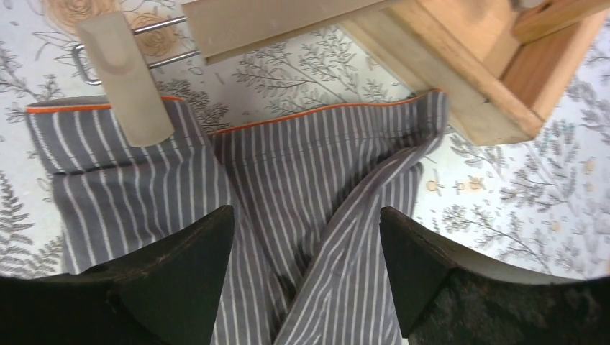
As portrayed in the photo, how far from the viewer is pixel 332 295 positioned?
0.653 feet

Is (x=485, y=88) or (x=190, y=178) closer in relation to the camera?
(x=190, y=178)

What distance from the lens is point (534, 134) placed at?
0.206 m

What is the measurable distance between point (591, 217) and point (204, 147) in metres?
0.355

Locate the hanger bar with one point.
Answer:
[280, 21]

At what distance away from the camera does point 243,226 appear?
0.624 ft

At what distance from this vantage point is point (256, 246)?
19.5cm

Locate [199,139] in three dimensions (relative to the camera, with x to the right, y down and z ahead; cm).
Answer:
(-5.4, -1.9, 15.5)

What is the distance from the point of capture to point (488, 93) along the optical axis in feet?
0.648

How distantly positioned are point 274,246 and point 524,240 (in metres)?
0.226

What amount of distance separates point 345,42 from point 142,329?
8.62 inches

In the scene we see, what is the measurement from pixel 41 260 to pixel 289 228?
0.486 feet

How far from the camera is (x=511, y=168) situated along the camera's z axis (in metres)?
0.270

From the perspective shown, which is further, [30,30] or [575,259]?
[575,259]

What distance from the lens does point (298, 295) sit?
19.1cm

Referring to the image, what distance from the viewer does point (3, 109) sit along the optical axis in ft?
0.580

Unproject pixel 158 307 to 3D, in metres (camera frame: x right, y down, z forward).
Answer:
(-0.036, 0.032, 0.076)

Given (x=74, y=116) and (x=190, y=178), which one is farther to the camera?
(x=190, y=178)
